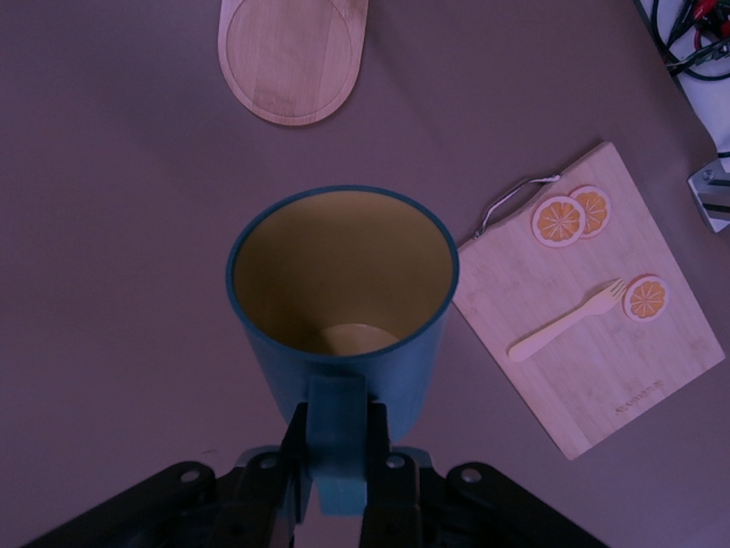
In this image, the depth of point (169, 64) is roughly 428 millimeters.
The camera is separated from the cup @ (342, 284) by 215 millimeters.
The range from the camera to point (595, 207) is 485 millimeters.
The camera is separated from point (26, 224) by 454 millimeters.
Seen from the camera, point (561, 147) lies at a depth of 484 millimeters.
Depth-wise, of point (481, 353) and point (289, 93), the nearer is point (289, 93).
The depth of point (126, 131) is 440 millimeters.
